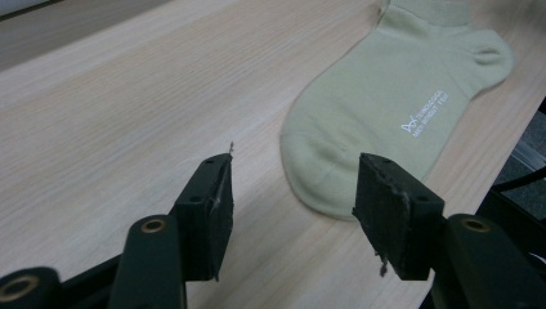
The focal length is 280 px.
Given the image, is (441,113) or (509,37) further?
(509,37)

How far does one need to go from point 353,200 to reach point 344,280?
0.037 metres

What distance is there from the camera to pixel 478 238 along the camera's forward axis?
5.9 cm

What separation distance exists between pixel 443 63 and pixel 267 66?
0.126 metres

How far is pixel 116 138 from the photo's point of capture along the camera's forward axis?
130 millimetres

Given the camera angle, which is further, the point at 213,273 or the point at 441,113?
the point at 441,113

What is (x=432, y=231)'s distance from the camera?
68 mm

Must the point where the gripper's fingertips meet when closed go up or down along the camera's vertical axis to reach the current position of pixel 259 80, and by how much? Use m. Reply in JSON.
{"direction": "up", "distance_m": 0.050}

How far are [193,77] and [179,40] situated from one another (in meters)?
0.029

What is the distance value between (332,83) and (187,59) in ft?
0.281

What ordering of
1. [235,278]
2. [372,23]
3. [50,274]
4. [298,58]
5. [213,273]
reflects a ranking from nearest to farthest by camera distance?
1. [50,274]
2. [213,273]
3. [235,278]
4. [298,58]
5. [372,23]

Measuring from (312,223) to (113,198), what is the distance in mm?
87

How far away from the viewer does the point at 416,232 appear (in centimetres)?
6.8

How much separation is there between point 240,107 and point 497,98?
0.175m

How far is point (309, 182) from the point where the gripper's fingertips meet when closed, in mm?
26

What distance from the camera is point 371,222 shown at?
8.9 cm

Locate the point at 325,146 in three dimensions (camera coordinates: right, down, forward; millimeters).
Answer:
(27, -5, 148)

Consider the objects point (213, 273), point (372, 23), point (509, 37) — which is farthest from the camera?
point (509, 37)

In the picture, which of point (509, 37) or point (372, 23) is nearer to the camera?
point (372, 23)

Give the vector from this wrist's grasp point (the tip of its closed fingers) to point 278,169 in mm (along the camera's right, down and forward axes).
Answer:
(-7, 0, 24)

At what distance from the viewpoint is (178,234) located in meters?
0.065

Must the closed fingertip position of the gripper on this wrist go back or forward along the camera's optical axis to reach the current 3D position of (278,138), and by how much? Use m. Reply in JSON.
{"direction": "forward", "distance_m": 0.032}

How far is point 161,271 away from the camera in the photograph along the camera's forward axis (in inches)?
2.12

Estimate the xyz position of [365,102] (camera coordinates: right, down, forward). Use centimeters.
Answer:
(5.5, -3.1, 16.6)

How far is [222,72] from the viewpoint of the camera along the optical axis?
15.8 centimetres

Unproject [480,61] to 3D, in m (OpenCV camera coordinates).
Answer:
(0.152, -0.068, 0.202)

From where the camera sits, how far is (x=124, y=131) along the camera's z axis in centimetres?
13.2
